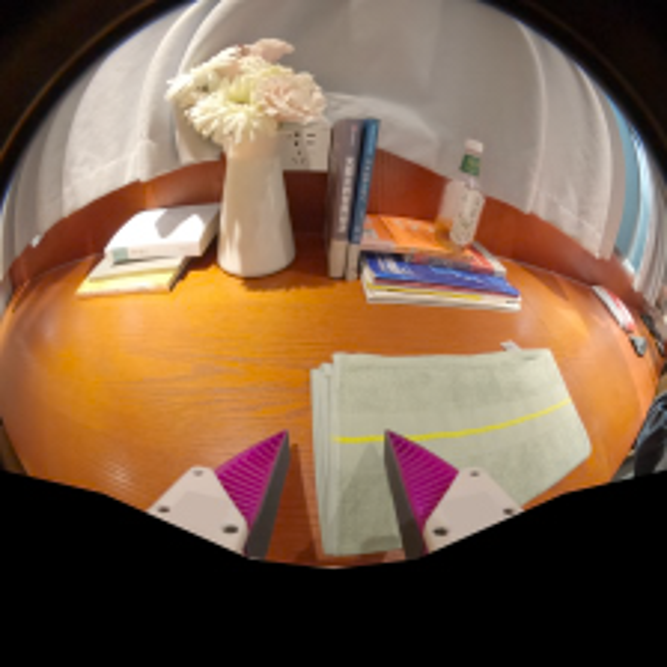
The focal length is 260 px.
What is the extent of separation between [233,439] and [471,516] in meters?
0.20

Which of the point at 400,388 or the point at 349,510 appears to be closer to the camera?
the point at 349,510

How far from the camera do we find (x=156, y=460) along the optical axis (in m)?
0.17

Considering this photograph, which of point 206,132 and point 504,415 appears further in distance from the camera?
point 504,415

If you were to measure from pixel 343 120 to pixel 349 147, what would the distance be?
4.8 centimetres

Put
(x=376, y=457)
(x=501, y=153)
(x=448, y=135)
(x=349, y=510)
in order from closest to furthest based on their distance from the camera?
(x=349, y=510), (x=376, y=457), (x=501, y=153), (x=448, y=135)

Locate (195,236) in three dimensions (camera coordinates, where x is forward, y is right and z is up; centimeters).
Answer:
(35.5, -22.3, 15.4)

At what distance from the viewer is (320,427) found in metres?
0.22

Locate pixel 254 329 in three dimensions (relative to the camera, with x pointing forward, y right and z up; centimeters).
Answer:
(30.3, -9.5, 0.5)

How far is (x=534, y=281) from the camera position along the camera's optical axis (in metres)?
0.50

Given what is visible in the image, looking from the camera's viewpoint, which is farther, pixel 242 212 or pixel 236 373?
pixel 242 212

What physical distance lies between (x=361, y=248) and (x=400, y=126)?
0.865 feet

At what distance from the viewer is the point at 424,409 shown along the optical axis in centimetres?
23.6

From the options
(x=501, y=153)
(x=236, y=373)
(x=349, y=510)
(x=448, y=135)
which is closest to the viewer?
(x=349, y=510)

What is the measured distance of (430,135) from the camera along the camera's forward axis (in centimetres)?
35.9

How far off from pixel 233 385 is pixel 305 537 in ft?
0.52

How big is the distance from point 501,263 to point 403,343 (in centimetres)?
44.3

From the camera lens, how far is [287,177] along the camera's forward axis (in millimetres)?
421

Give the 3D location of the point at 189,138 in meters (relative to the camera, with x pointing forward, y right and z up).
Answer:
(0.244, -0.208, 0.278)

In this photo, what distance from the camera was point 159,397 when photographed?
22.0 centimetres

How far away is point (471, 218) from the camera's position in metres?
0.34

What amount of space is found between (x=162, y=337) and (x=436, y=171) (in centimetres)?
53.8

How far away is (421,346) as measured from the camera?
0.30 metres
